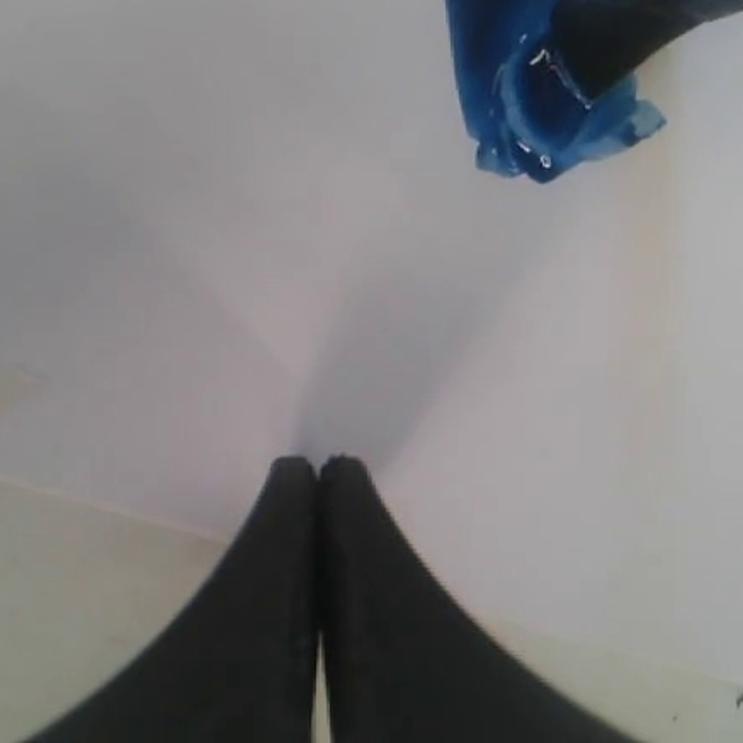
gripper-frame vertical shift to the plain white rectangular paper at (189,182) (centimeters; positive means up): 4.5
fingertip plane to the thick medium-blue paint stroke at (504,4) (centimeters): 5.6
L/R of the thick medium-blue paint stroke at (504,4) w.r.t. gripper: right
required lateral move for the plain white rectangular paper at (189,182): left
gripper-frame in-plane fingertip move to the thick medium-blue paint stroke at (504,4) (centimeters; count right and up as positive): (3.3, 6.8)
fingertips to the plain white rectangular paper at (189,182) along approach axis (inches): 0.7
